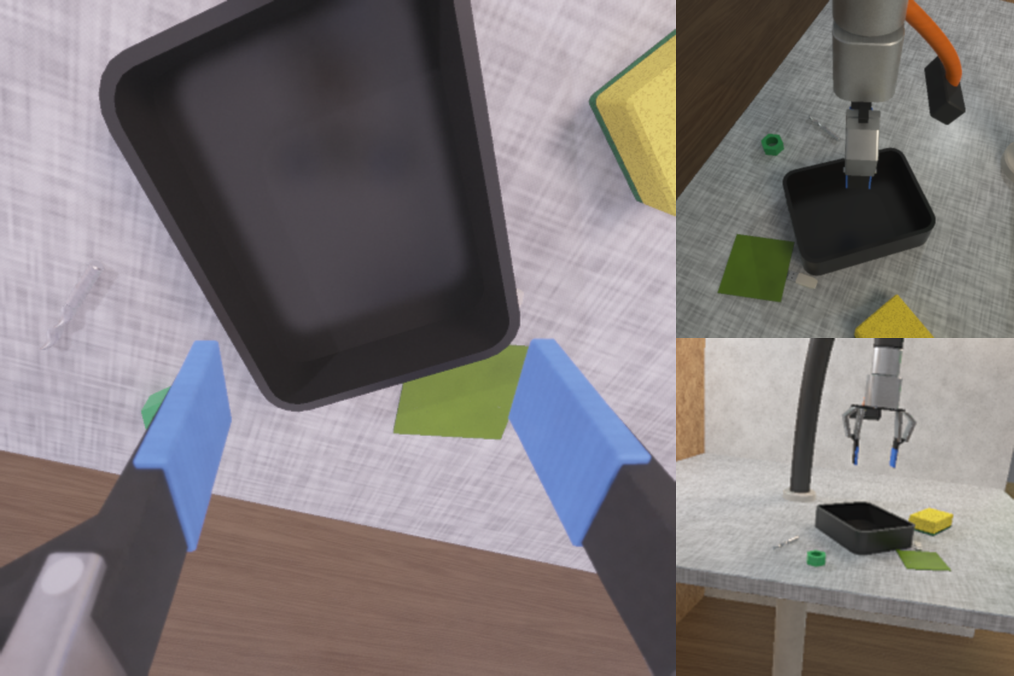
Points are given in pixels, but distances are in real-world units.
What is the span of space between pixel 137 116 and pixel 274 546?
149.2 centimetres

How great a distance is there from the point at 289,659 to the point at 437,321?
7.068 feet

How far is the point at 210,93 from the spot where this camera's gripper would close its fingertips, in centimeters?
17.6

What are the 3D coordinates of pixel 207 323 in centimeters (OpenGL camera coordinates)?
(-8.4, 0.9, -27.4)

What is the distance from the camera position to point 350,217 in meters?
0.237

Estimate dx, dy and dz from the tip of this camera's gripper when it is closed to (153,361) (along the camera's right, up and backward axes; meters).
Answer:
(-0.133, -0.005, -0.181)

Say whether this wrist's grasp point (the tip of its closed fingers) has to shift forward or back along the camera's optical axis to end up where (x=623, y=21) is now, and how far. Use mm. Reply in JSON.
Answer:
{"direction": "forward", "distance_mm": 87}

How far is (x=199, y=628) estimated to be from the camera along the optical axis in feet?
5.644

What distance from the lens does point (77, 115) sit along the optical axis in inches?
8.35

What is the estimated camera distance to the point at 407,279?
0.257 meters

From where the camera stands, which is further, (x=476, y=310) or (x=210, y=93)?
(x=476, y=310)

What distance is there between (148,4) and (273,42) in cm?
5.6

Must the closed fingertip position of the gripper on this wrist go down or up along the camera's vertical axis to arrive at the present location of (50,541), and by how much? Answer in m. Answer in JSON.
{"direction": "down", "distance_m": 0.017}

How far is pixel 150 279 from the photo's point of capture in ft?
0.846

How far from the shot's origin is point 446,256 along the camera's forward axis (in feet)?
0.819

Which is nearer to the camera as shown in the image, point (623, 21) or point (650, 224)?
point (623, 21)

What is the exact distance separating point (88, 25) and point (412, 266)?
0.195m

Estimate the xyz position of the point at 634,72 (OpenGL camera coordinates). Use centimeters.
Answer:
(13.4, 12.0, -19.3)

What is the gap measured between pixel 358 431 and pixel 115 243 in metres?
0.206

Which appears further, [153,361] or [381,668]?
[381,668]

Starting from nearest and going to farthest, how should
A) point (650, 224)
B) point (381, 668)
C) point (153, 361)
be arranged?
point (650, 224) → point (153, 361) → point (381, 668)

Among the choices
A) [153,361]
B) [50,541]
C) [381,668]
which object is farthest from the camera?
[381,668]

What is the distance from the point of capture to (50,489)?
1283 millimetres

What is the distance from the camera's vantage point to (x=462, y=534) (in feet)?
1.285

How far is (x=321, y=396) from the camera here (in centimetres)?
25.0

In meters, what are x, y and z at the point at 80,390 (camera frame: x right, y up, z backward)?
(-0.181, -0.037, -0.301)

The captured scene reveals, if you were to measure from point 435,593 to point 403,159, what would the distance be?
1.770m
